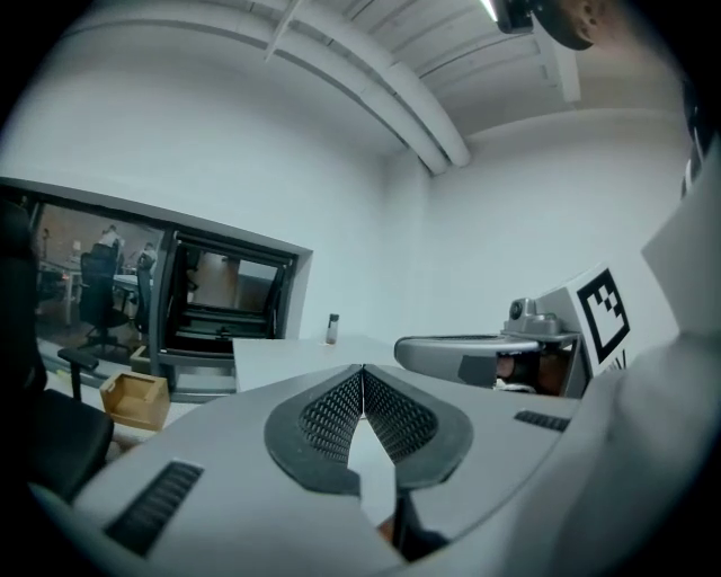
1. Verify: pixel (221, 249) has smaller depth from the camera than pixel (358, 265). (yes/no)
yes
2. Using depth, how far is the dark bottle seen at (332, 328) from pixel (347, 338)? Report lengths in mm.
251
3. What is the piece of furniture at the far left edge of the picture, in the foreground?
a black office chair
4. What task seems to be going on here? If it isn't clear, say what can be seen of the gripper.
Unclear; the gripper is closed and holding nothing obvious
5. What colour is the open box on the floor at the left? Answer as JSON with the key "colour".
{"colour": "brown"}
